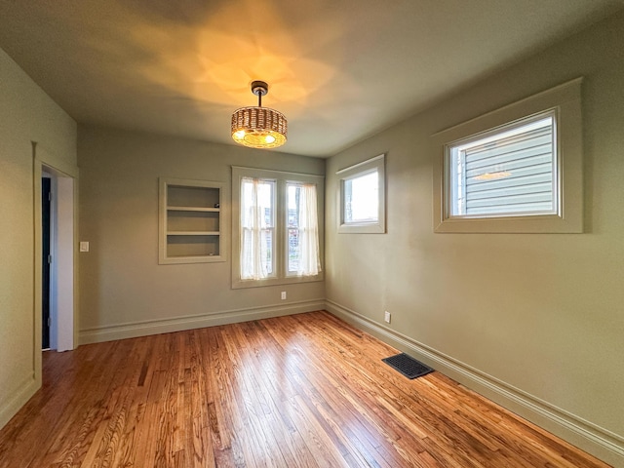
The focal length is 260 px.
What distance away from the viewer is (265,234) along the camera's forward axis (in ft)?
13.8

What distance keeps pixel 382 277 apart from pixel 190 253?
274cm

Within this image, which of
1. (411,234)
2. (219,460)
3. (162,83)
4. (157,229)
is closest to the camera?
(219,460)

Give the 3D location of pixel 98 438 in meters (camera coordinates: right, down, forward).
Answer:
(-1.43, 1.37, 1.77)

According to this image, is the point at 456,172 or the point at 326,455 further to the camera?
the point at 456,172

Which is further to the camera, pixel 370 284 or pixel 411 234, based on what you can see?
pixel 370 284

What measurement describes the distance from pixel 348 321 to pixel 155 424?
106 inches

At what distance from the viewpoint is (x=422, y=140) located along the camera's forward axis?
2.84 m

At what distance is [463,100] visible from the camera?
95.6 inches

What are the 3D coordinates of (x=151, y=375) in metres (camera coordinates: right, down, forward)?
(-1.54, 1.36, 2.54)

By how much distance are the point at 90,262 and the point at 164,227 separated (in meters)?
0.91

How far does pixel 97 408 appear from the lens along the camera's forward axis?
6.81ft

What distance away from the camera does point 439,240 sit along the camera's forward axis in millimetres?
2650

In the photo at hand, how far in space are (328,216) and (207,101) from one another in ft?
8.38

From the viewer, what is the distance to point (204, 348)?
10.2 ft

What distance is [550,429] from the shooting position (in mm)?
1840

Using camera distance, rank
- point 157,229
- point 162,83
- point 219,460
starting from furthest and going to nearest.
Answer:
point 157,229 > point 162,83 > point 219,460

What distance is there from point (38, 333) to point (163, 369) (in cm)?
109

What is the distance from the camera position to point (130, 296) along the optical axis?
11.2ft

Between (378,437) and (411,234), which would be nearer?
(378,437)

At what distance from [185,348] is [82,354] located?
1.09 meters

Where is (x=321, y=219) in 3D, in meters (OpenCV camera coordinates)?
(0.16, -0.25, 4.65)

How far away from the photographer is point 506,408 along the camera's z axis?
209cm
